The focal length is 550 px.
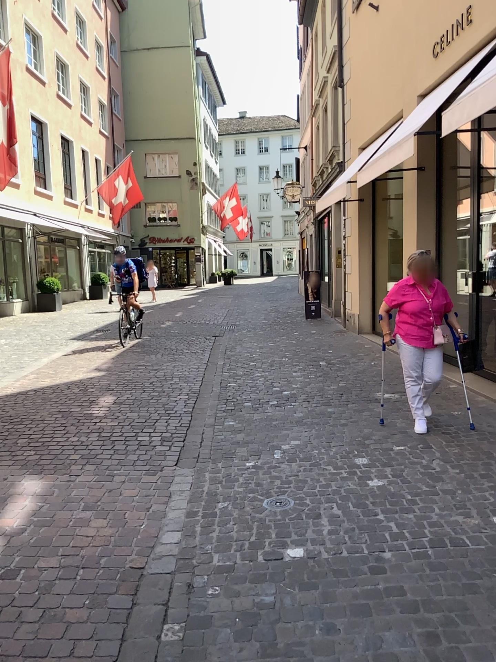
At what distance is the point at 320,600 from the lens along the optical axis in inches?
96.8

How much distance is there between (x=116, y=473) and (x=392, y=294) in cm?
264

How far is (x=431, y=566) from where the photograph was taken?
8.69 ft

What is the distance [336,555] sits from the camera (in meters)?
2.80

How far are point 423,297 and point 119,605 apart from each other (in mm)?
3308

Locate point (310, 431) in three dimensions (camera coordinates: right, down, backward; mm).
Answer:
(526, 885, -4746)

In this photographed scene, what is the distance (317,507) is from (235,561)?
0.74m

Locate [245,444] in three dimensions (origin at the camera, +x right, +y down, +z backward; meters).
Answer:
(-0.03, 0.95, -4.52)

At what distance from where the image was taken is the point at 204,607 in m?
2.45

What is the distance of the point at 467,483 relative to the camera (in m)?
3.53

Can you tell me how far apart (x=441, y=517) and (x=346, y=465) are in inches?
37.0

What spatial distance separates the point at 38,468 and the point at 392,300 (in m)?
3.09

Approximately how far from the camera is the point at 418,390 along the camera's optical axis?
4.66 m

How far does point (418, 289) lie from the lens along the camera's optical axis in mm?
4598

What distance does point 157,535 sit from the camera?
3104 millimetres

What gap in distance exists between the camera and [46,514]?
130 inches

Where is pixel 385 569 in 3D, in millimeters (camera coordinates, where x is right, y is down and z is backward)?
(656, 1157, -2660)

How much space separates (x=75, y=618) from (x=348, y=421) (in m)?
3.09
